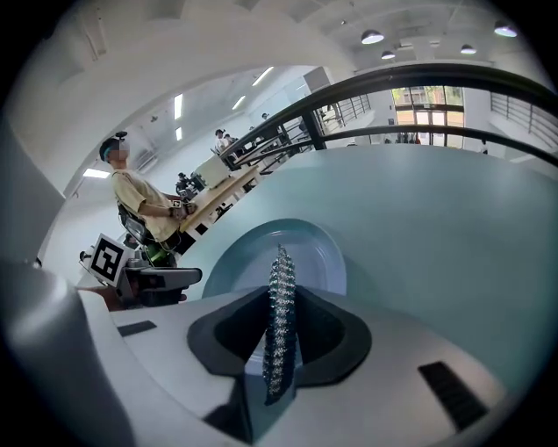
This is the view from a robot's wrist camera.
Measure the spot at pixel (349, 174) to the spot at pixel (392, 157), straight line. Answer in centimeters. Round it.
15 cm
How far into the scene is the spot at pixel (381, 200), counting from the camera in centimeters? Round it.
22 cm
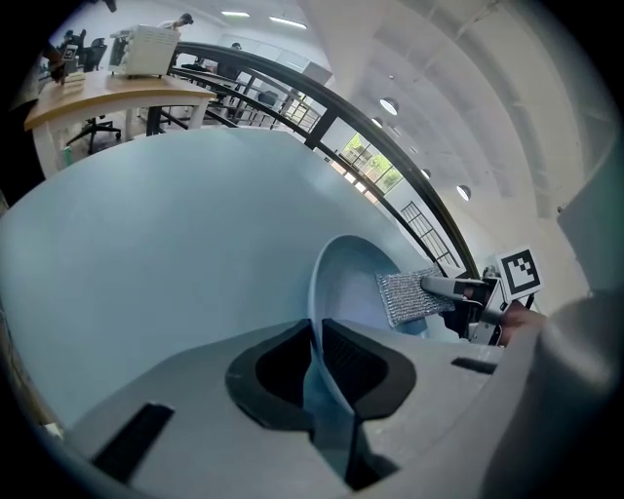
Measure the spot at pixel (297, 272) to the spot at pixel (245, 125), straight line. Answer in centimeters. Round it.
342 cm
How far into the scene is the spot at pixel (245, 125), counting from the camera in centimeters? Round it.
218 cm
